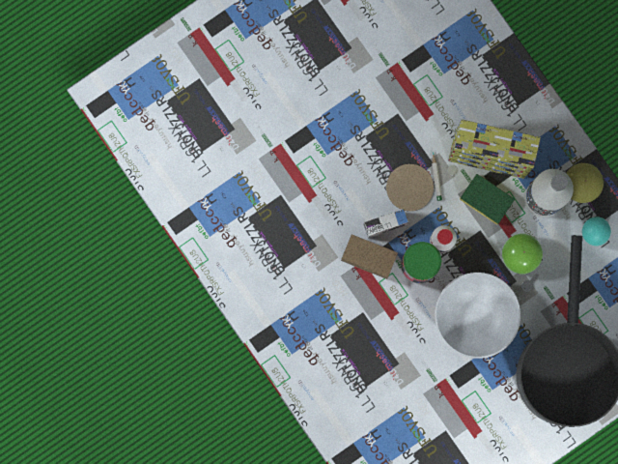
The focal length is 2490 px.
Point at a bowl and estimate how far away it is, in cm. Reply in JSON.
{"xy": [477, 315], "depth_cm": 488.5}
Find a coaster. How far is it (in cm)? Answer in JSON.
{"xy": [409, 188], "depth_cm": 490.6}
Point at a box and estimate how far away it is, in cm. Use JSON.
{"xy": [493, 149], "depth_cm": 469.6}
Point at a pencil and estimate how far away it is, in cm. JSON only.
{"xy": [436, 179], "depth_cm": 490.2}
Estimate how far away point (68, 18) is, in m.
5.559
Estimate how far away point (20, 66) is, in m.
5.549
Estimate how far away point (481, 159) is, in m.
4.776
